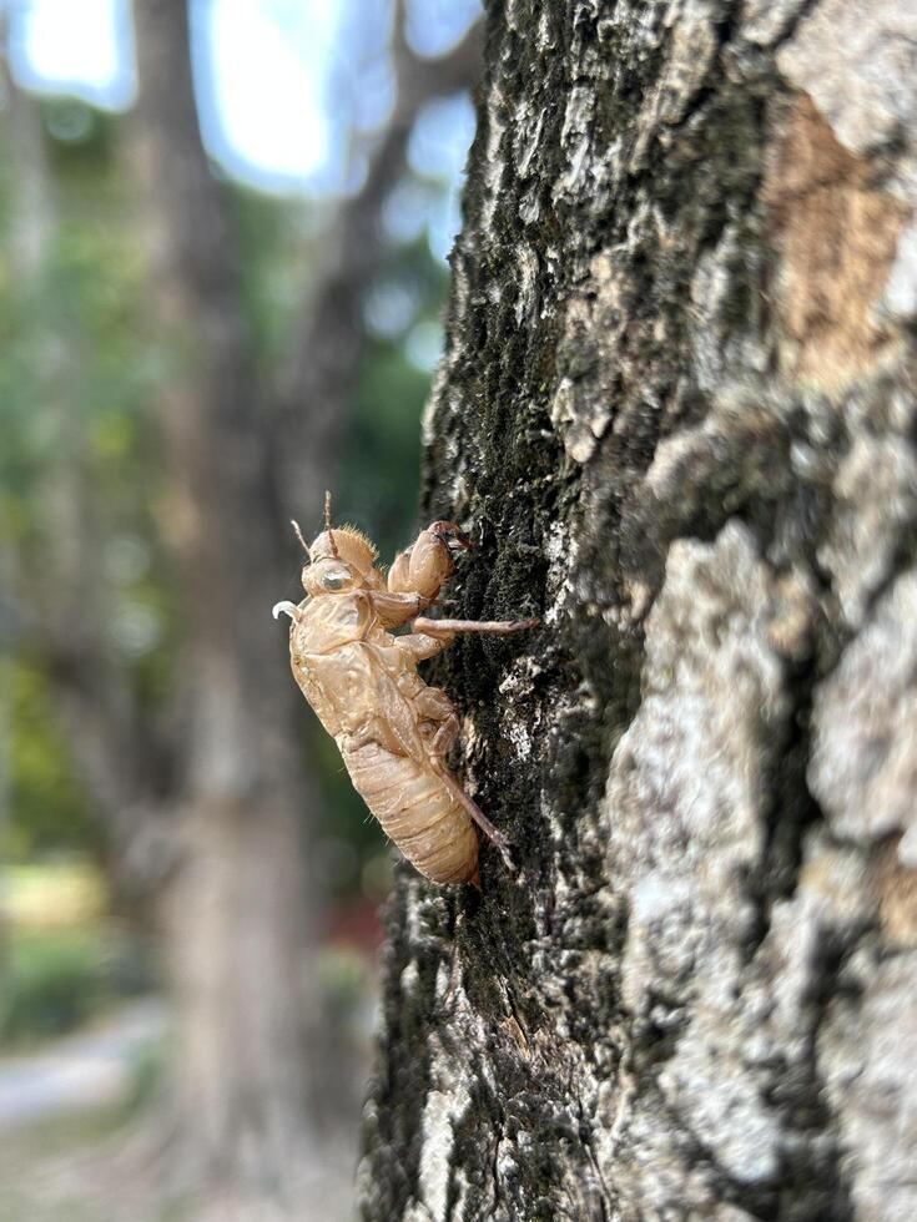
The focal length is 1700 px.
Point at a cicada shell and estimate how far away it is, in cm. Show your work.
Location: (391, 687)
Endpoints: (327, 504), (439, 882)
Apparent span = sqrt((439 - 327)^2 + (882 - 504)^2) = 394 px
Actual span: about 2.9 cm
Distance from the camera = focal length * actual span / apparent span = 1700 * 2.9 / 394 = 12.5 cm
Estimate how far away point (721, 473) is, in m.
0.088
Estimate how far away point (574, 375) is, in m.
0.096
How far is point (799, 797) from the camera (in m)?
0.084
